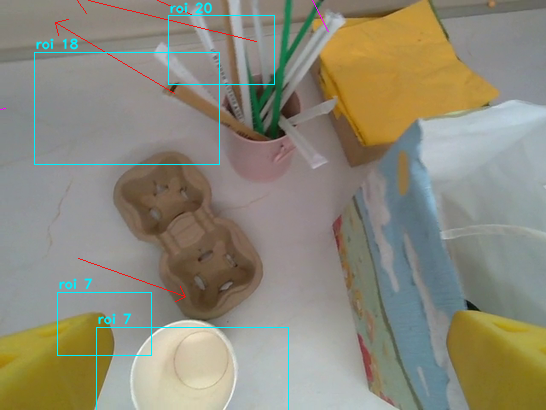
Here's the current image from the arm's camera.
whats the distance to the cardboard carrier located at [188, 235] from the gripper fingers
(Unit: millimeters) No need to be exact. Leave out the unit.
317
